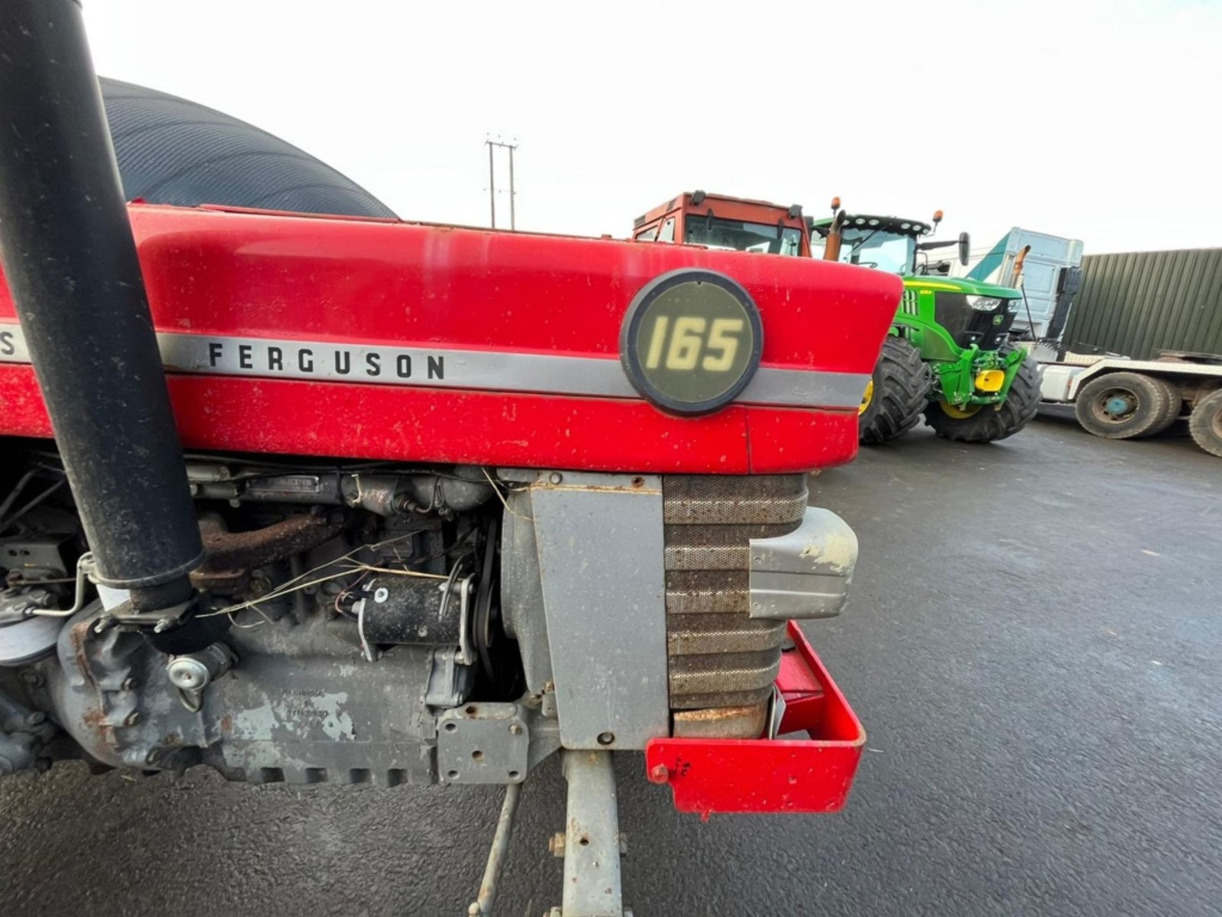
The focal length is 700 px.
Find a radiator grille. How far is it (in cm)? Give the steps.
Location: (721, 584)
Endpoints: (711, 707), (731, 477)
Span in the image = √((731 - 711)² + (707 - 477)²) = 231 px
True span ≈ 30.7 cm
Distance = focal length · true span / span in the image = 700 · 30.7 / 231 = 93.0 cm
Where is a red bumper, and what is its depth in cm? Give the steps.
Location: (775, 758)
Endpoints: (674, 795), (853, 714)
Span in the image = √((853 - 674)² + (795 - 714)²) = 196 px
True span ≈ 26.7 cm
Distance = focal length · true span / span in the image = 700 · 26.7 / 196 = 95.4 cm
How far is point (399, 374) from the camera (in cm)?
84.2
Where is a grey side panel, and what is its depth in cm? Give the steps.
Location: (605, 604)
Endpoints: (593, 474), (617, 746)
Span in the image = √((617 - 593)² + (746 - 474)²) = 273 px
True span ≈ 35.7 cm
Distance = focal length · true span / span in the image = 700 · 35.7 / 273 = 91.5 cm
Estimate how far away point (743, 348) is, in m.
0.827
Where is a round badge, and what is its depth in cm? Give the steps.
Location: (690, 340)
Endpoints: (657, 405), (725, 275)
Span in the image = √((725 - 657)² + (405 - 275)²) = 147 px
True span ≈ 17.2 cm
Distance = focal length · true span / span in the image = 700 · 17.2 / 147 = 81.9 cm
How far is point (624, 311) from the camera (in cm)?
82.3
